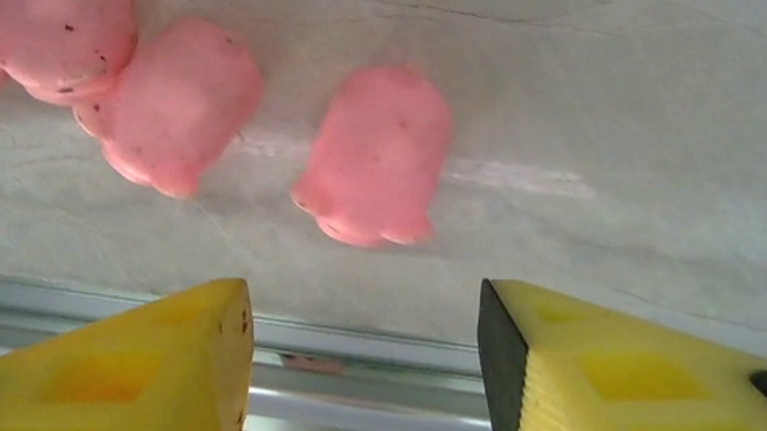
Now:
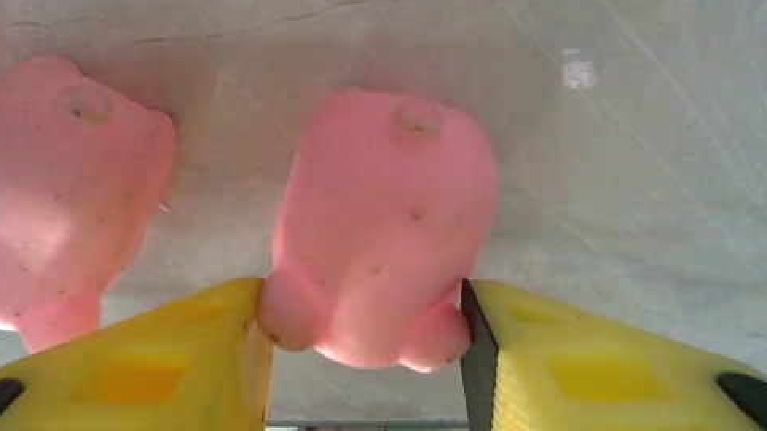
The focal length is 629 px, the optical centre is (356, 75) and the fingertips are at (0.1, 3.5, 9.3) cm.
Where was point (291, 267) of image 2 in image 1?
[321, 162]
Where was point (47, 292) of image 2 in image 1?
[175, 155]
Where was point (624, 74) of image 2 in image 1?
[543, 87]
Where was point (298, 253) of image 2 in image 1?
[333, 149]
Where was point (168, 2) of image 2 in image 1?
out of view
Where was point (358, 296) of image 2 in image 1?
[363, 177]
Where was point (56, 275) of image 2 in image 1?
[184, 143]
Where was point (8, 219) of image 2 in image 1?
[168, 99]
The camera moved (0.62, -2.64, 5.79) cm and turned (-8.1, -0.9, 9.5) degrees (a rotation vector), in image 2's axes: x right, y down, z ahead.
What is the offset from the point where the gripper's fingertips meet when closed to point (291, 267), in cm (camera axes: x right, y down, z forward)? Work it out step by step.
In image 1: (321, 162)
Lens distortion: small
Corrected for the turn = (321, 162) rotated by (8.1, 0.9, -9.5) degrees = (339, 77)
Shift in y = 77 − 267 = -190 px
Pixels from centre = 77 − 75 = 2 px
Depth = (focal length × move down − pixels from centre × move ahead) ÷ shift = (629 × (-2.64) − 2 × 5.79) ÷ (-190) = (-1660.56 − 11.58) ÷ (-190) = -1672.14 ÷ (-190) = 8.8 cm
Right of the camera = (x − centre x) × depth ÷ focal length = (291 − 356) × 8.8 ÷ 629 = -0.9 cm
Down from the camera = (y − centre y) × depth ÷ focal length = (267 − 75) × 8.8 ÷ 629 = 2.7 cm
From the fingertips = (right, down, depth) − fingertips = (-0.9, 2.7, 8.8) − (0.1, 3.5, 9.3) = (-1.0, -0.8, -0.5) cm
Between the fingers? yes
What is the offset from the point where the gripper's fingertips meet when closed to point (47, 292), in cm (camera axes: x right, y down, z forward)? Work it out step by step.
In image 1: (175, 155)
Lens distortion: small
Corrected for the turn = (175, 155) rotated by (8.1, 0.9, -9.5) degrees = (196, 93)
Shift in y = 93 − 292 = -199 px
Pixels from centre = 93 − 75 = 18 px
Depth = (focal length × move down − pixels from centre × move ahead) ÷ shift = (629 × (-2.64) − 18 × 5.79) ÷ (-199) = (-1660.56 − 104.22) ÷ (-199) = -1764.78 ÷ (-199) = 8.9 cm
Right of the camera = (x − centre x) × depth ÷ focal length = (47 − 356) × 8.9 ÷ 629 = -4.4 cm
Down from the camera = (y − centre y) × depth ÷ focal length = (292 − 75) × 8.9 ÷ 629 = 3.1 cm
From the fingertips = (right, down, depth) − fingertips = (-4.4, 3.1, 8.9) − (0.1, 3.5, 9.3) = (-4.5, -0.4, -0.4) cm
Between the fingers? maybe
